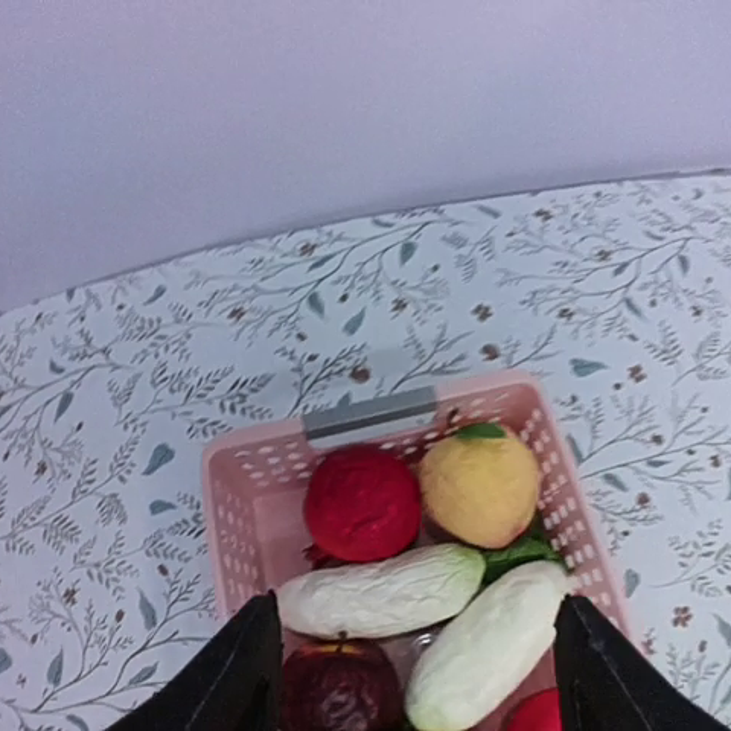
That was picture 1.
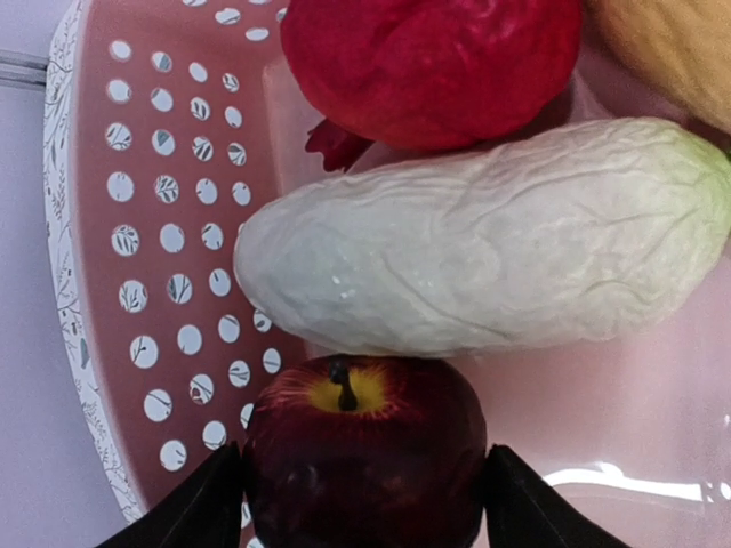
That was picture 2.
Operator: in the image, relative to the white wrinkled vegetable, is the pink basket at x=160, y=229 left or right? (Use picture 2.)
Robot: left
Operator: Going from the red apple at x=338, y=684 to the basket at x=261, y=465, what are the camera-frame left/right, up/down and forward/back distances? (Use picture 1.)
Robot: left: 5.7 centimetres, up: 10.4 centimetres, forward: 7.9 centimetres
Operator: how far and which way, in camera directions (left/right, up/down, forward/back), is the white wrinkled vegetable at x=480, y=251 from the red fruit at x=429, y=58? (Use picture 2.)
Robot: right: 0.9 centimetres, down: 3.5 centimetres, forward: 0.3 centimetres
